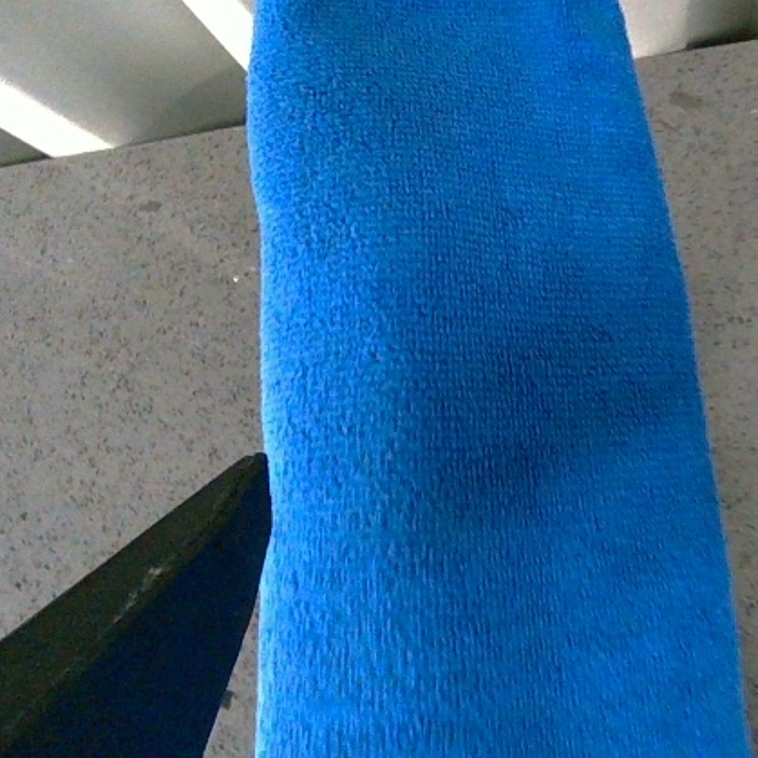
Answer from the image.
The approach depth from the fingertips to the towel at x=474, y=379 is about 6 centimetres.
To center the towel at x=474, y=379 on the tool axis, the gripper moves 1 centimetre to the left and 2 centimetres down.
